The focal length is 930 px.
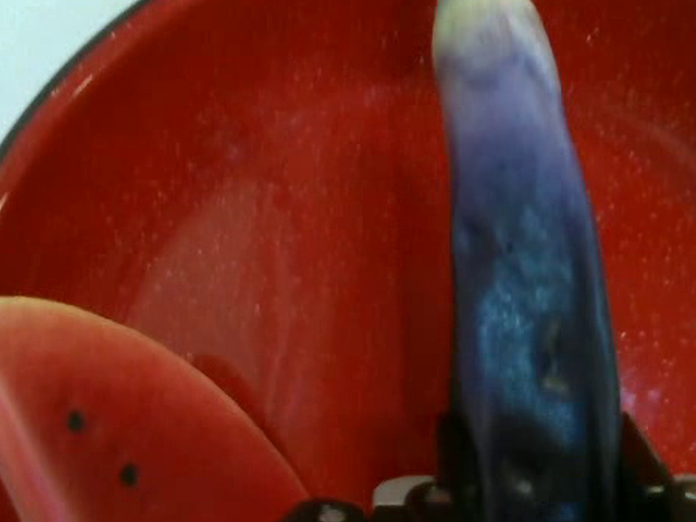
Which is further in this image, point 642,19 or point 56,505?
point 642,19

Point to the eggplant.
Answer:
(526, 321)

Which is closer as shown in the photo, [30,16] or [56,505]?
[56,505]

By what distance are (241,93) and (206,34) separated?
0.063ft

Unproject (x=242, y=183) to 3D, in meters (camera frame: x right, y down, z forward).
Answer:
(-0.029, -0.021, 0.255)

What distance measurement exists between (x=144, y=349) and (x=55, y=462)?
4.1 cm

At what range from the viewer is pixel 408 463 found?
0.24 meters

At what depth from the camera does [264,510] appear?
0.21 metres

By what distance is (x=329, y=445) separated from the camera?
0.24 m

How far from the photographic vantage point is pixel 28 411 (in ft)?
0.58

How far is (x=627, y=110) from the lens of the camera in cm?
24.6

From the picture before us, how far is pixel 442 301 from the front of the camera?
0.25 meters

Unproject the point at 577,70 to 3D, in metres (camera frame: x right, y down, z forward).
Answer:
(0.060, -0.050, 0.247)

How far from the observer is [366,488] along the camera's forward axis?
0.788ft

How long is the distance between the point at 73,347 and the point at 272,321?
67mm

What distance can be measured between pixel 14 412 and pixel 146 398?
0.104 ft

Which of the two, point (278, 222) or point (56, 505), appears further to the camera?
point (278, 222)

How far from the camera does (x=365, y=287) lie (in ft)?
0.82
